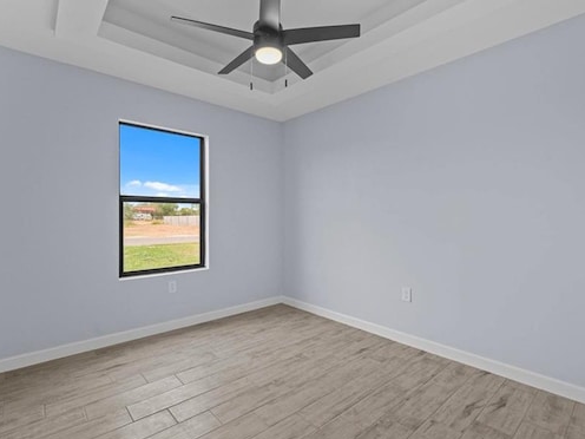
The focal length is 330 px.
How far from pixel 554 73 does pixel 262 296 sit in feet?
12.4

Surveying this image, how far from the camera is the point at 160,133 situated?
379 centimetres

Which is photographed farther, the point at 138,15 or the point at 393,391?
the point at 138,15

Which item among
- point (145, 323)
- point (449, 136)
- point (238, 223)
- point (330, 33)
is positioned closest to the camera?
point (330, 33)

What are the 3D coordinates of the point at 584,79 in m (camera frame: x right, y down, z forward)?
(1.97, -0.94, 2.17)

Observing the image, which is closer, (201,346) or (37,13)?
(37,13)

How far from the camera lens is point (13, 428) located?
2043 millimetres

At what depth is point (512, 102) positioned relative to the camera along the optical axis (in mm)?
2512

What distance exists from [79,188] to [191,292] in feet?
5.09

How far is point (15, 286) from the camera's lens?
9.23 feet

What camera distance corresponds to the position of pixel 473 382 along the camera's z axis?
8.12 ft

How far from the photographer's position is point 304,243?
4.41 m

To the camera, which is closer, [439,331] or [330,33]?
[330,33]

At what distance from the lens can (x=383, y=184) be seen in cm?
344

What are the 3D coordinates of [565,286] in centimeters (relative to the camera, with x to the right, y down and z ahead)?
(189, 46, 226)

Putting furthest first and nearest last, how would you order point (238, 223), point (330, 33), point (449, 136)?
1. point (238, 223)
2. point (449, 136)
3. point (330, 33)

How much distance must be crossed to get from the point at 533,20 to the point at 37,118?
3928 mm

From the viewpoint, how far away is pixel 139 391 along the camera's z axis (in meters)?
2.44

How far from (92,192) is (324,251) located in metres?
2.53

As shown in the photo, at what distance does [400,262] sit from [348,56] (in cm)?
205

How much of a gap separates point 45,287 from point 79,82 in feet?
6.04

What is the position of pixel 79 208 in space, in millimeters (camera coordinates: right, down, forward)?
(-1934, -104, 3123)

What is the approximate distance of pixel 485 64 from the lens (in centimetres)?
266
